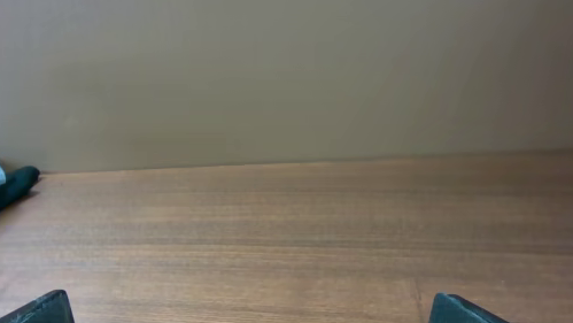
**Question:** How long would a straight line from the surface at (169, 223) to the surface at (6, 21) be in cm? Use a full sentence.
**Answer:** Between the surface at (169, 223) and the surface at (6, 21), the distance is 43.0 cm.

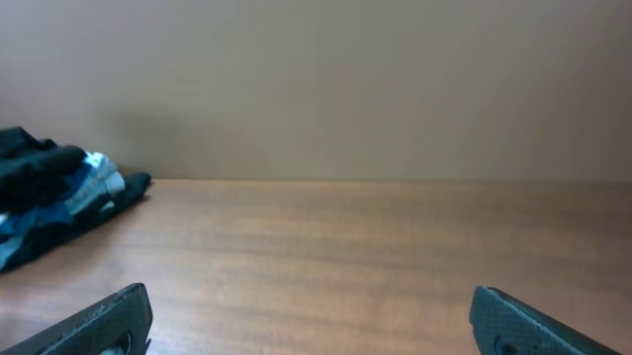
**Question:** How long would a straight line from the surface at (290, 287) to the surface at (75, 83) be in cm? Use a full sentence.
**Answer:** Between the surface at (290, 287) and the surface at (75, 83), the distance is 62.4 cm.

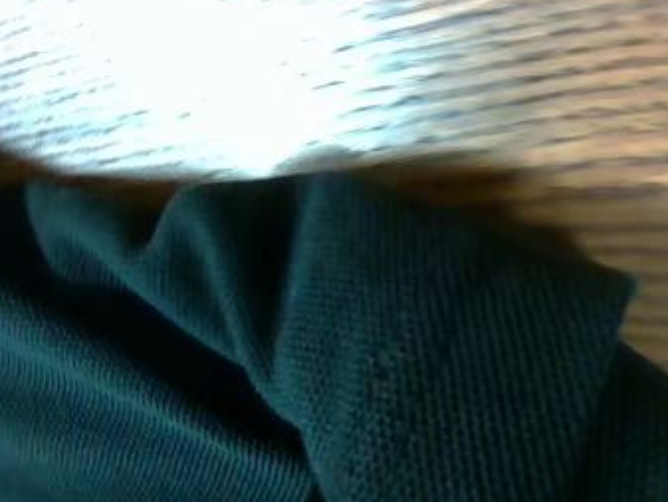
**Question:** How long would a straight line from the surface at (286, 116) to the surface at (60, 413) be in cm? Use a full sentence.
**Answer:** Between the surface at (286, 116) and the surface at (60, 413), the distance is 6.3 cm.

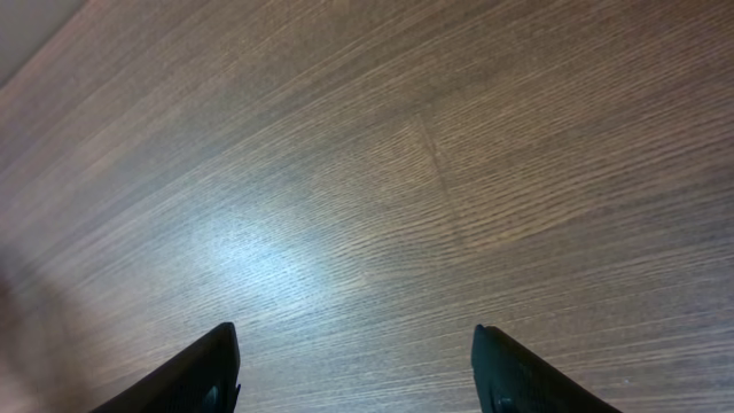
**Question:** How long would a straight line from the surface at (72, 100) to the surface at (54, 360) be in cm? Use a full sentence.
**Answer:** Between the surface at (72, 100) and the surface at (54, 360), the distance is 28.9 cm.

